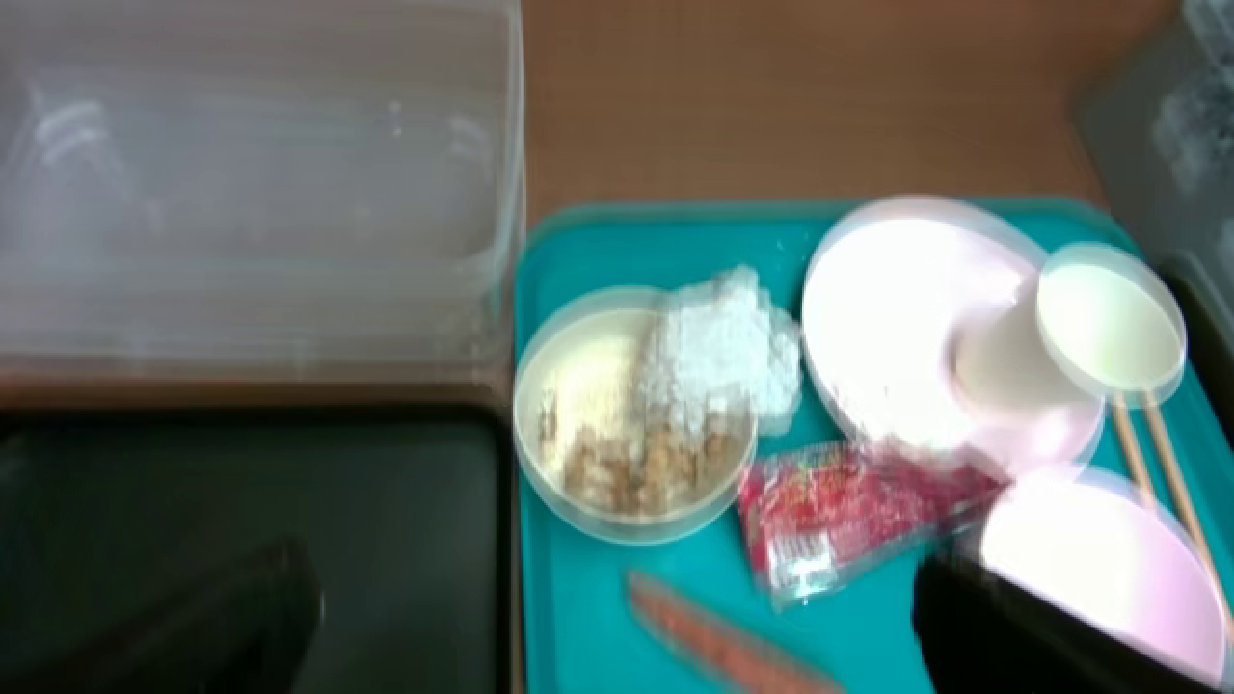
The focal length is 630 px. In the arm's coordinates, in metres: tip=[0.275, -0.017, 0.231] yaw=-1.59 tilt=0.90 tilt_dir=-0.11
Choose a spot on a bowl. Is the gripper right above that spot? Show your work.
Bowl: at (592, 336)
Spot straight below the gripper: (565, 621)
Error right in the image ≈ 0.008 m
Error up in the image ≈ 0.144 m
Image right, in the arm's axes = (cos(yaw), sin(yaw)) = (cos(-1.59), sin(-1.59)) = (-0.019, -1.000)
Image up, in the arm's axes = (-sin(yaw), cos(yaw)) = (1.000, -0.019)
Move = error right · image right + error up · image up = 0.008 · (-0.019, -1.000) + 0.144 · (1.000, -0.019) = (0.144, -0.011) m
Target = tip + move = (0.275, -0.017) + (0.144, -0.011) = (0.419, -0.028) m
Distance to move = √(0.144² + (-0.011)²) = 0.144 m
Lined up (within 0.02 m)? 0.144 ≥ 0.02, so no
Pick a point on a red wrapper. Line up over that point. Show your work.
Red wrapper: at (841, 502)
Spot straight below the gripper: (565, 621)
Error right in the image ≈ 0.137 m
Error up in the image ≈ 0.057 m
Image right, in the arm's axes = (cos(yaw), sin(yaw)) = (cos(-1.59), sin(-1.59)) = (-0.019, -1.000)
Image up, in the arm's axes = (-sin(yaw), cos(yaw)) = (1.000, -0.019)
Move = error right · image right + error up · image up = 0.137 · (-0.019, -1.000) + 0.057 · (1.000, -0.019) = (0.054, -0.138) m
Target = tip + move = (0.275, -0.017) + (0.054, -0.138) = (0.329, -0.155) m
Distance to move = √(0.054² + (-0.138)²) = 0.148 m
Lined up already (within 0.02 m)? 0.148 ≥ 0.02, so no
